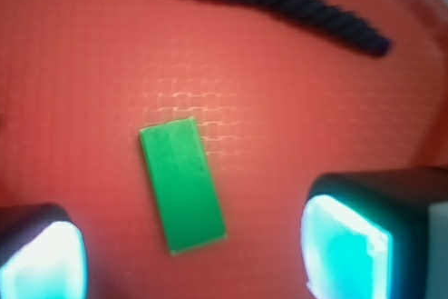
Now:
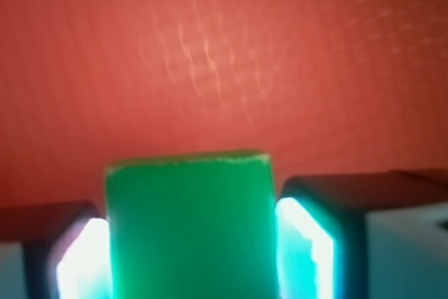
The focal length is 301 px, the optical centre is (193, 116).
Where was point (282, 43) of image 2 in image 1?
[235, 55]
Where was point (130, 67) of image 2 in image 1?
[130, 41]
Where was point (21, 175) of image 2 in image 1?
[26, 91]
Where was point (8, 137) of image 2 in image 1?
[27, 62]
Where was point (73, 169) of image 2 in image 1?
[67, 97]
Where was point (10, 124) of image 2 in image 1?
[32, 53]
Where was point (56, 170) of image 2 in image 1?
[54, 94]
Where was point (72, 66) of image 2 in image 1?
[90, 29]
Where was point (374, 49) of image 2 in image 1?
[296, 76]
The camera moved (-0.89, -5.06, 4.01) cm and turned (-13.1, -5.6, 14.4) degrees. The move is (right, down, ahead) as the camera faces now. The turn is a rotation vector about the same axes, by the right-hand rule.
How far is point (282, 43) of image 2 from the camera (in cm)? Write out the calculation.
In image 1: (235, 55)
Lens distortion: small
Corrected for the turn = (235, 55) rotated by (13.1, 5.6, -14.4) degrees = (243, -36)
Shift in y = -36 - 43 = -79 px
Pixels from centre = -36 - 116 = -152 px
Depth = (focal length × move down - pixels from centre × move ahead) / shift = (301 × (-5.06) - (-152) × 4.01) / (-79) = (-1523.06 - (-609.52)) / (-79) = -913.54 / (-79) = 11.6 cm
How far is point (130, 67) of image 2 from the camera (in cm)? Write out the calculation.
In image 1: (130, 41)
Lens distortion: small
Corrected for the turn = (130, 41) rotated by (13.1, 5.6, -14.4) degrees = (130, -19)
Shift in y = -19 - 67 = -86 px
Pixels from centre = -19 - 116 = -135 px
Depth = (focal length × move down - pixels from centre × move ahead) / shift = (301 × (-5.06) - (-135) × 4.01) / (-86) = (-1523.06 - (-541.35)) / (-86) = -981.71 / (-86) = 11.4 cm
